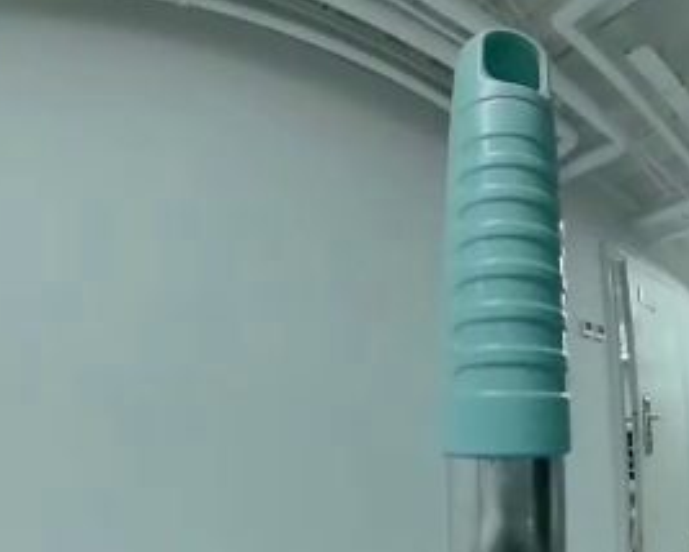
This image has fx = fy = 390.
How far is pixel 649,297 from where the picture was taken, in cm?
186.0
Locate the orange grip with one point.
No orange grip in view.
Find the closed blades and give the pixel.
Closed blades not visible.
